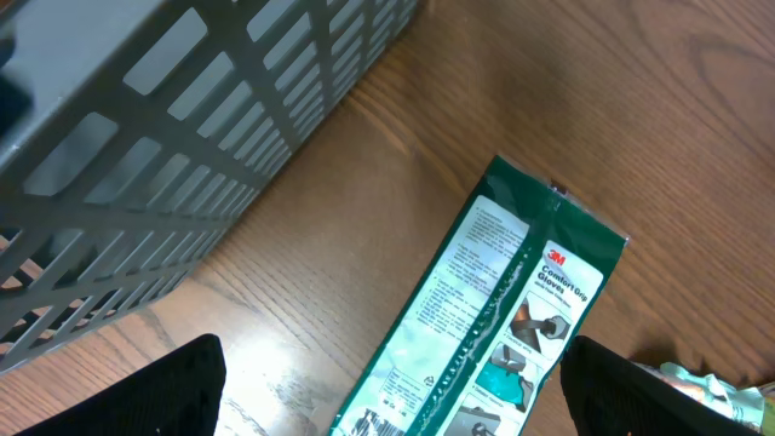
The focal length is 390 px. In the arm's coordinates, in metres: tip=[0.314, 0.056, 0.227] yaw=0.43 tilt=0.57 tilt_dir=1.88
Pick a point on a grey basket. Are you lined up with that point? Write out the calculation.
Grey basket: at (136, 173)
Where the gripper would land: (366, 290)
Error right in the image ≈ -0.081 m
Error up in the image ≈ 0.051 m
Image right, in the arm's axes = (cos(yaw), sin(yaw)) = (cos(0.43), sin(0.43)) = (0.909, 0.417)
Image up, in the arm's axes = (-sin(yaw), cos(yaw)) = (-0.417, 0.909)
Move = error right × image right + error up × image up = -0.081 × (0.909, 0.417) + 0.051 × (-0.417, 0.909) = (-0.095, 0.013) m
Target = tip + move = (0.314, 0.056) + (-0.095, 0.013) = (0.219, 0.069) m
Length of the move = √((-0.095)² + 0.013²) = 0.096 m
Lined up (within 0.02 m)? 0.096 ≥ 0.02, so no
